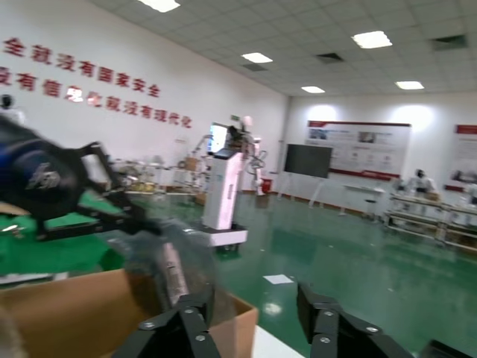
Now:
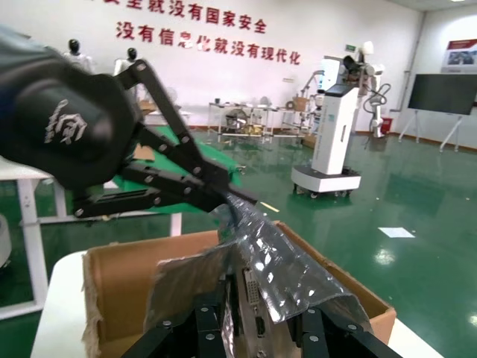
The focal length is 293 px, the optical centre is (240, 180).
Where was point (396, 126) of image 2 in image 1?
[275, 186]
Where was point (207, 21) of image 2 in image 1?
[99, 79]
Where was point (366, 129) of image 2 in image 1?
[249, 188]
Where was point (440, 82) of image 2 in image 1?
[305, 151]
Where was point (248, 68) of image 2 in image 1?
[141, 127]
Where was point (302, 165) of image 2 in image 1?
[194, 222]
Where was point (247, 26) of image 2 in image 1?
[141, 89]
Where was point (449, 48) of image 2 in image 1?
[309, 125]
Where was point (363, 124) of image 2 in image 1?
[247, 184]
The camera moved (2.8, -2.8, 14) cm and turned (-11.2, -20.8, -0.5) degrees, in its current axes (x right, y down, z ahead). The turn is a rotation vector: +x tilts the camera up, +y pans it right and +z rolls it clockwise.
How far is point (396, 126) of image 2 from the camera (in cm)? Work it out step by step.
Match in image 1: (275, 186)
Lens distortion: small
With the camera's turn undone = (275, 186) rotated by (11.2, 20.8, 0.5) degrees = (395, 126)
Shift in x = 395 − 396 = -1 px, too small to triangulate
Depth by eye ≈ 700.6 cm
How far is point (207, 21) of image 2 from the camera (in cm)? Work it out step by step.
Match in image 1: (99, 79)
Lens distortion: small
With the camera's turn undone = (99, 79) rotated by (11.2, 20.8, 0.5) degrees = (210, 23)
Shift in x = 210 − 207 = 3 px, too small to triangulate
Depth by eye ≈ 594.0 cm
